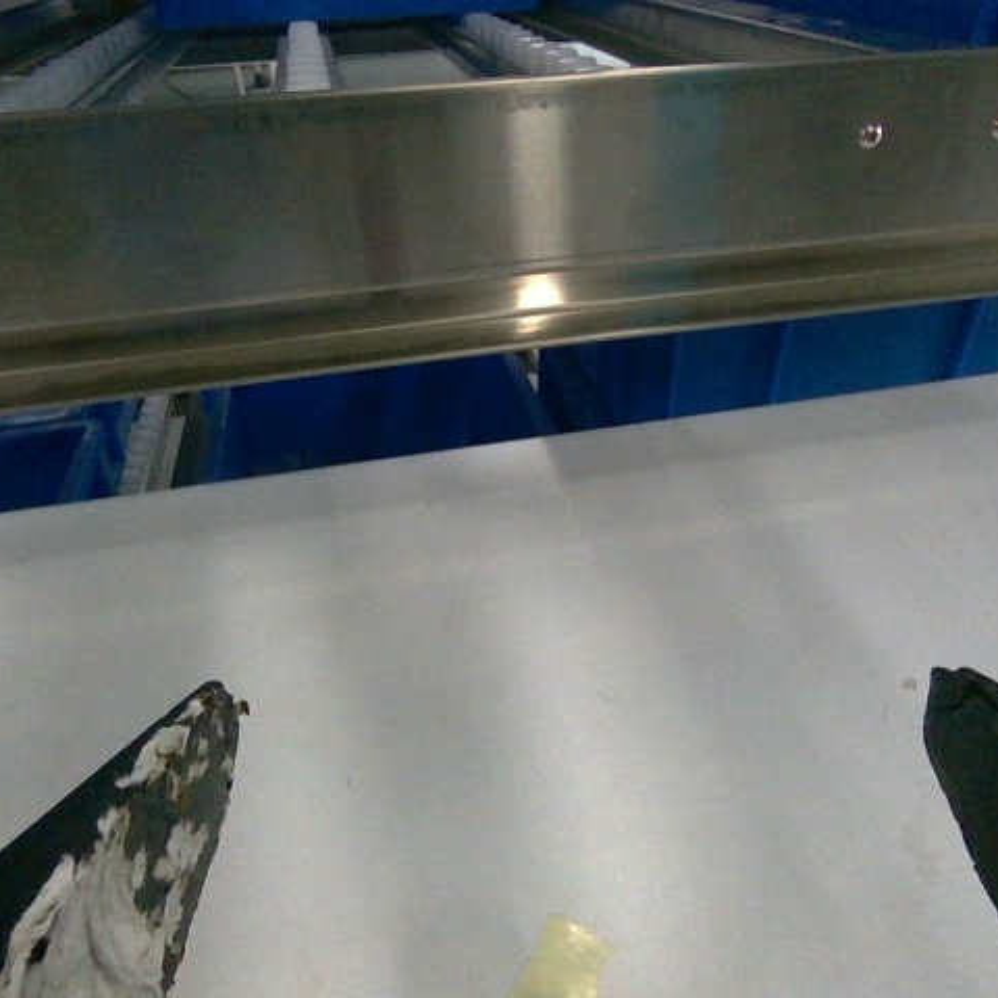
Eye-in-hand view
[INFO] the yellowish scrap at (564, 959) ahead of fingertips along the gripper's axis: 7.5 centimeters.
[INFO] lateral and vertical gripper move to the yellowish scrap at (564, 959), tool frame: Right: 0.5 centimeters, down: 17.3 centimeters.
